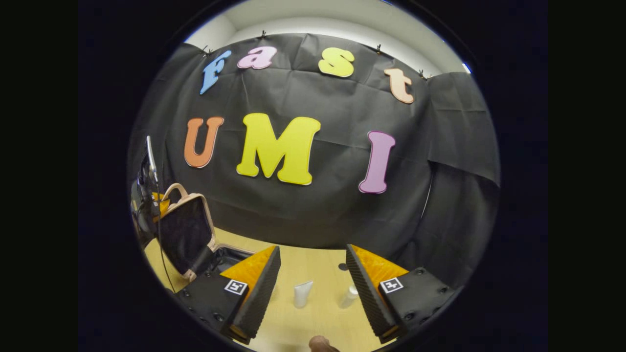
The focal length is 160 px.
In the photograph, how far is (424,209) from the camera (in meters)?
0.845

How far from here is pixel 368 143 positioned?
690mm

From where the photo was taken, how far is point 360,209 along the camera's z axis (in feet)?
2.556

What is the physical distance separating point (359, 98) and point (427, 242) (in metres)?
1.032

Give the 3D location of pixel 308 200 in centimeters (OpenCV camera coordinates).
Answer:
(-1.2, 5.1, 73.9)

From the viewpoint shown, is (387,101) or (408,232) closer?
(387,101)

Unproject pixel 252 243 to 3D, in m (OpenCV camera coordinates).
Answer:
(-0.299, 0.304, 0.743)

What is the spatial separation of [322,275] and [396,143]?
0.790 m

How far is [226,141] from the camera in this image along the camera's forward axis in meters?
0.682

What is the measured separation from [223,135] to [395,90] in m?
0.958

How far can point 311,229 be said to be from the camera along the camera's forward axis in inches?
31.18

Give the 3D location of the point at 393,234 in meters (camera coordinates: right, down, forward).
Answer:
(0.498, 0.298, 0.845)

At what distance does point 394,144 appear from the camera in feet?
2.279

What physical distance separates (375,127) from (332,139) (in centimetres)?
22.6

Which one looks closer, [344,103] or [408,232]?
[344,103]

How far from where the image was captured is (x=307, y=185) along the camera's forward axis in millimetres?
727

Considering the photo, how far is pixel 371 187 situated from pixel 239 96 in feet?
2.818

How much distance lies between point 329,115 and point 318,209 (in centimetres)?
50.5

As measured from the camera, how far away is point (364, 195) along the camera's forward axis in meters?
0.762

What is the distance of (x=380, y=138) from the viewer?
678 millimetres
